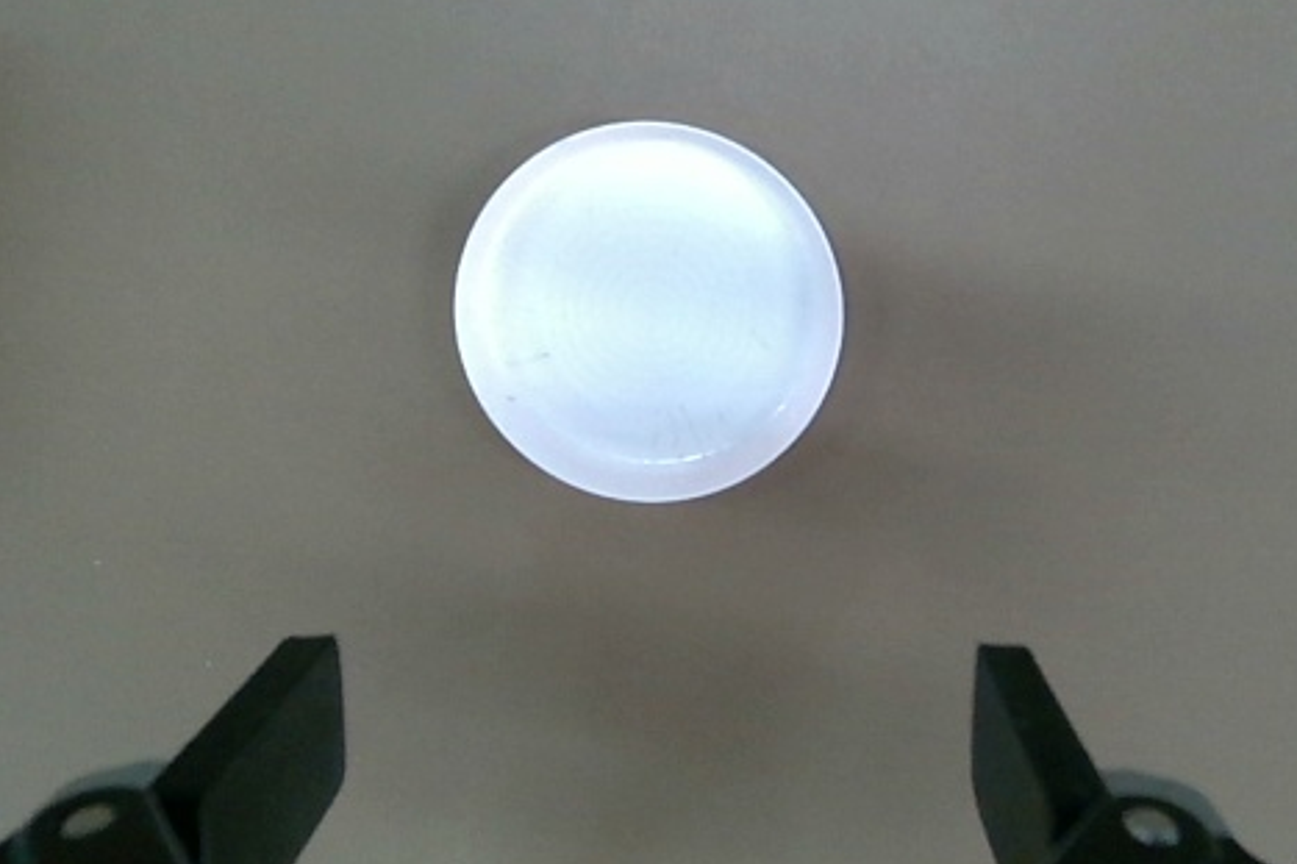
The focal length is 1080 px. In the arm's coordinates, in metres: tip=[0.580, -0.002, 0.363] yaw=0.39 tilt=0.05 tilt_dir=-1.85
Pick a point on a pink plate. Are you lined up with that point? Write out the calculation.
Pink plate: pixel (645, 312)
Spot straight below the gripper: (733, 286)
Offset right in the picture ≈ -0.043 m
Offset up in the picture ≈ -0.013 m
Picture right, in the arm's axes = (cos(yaw), sin(yaw)) = (cos(0.39), sin(0.39)) = (0.925, 0.380)
Picture up, in the arm's axes = (-sin(yaw), cos(yaw)) = (-0.380, 0.925)
Move = offset right × picture right + offset up × picture up = -0.043 × (0.925, 0.380) + (-0.013) × (-0.380, 0.925) = (-0.035, -0.028) m
Goal = tip + move = (0.580, -0.002) + (-0.035, -0.028) = (0.545, -0.030) m
Length of the move = √((-0.035)² + (-0.028)²) = 0.045 m
Lined up (within 0.02 m)? 0.045 ≥ 0.02, so no
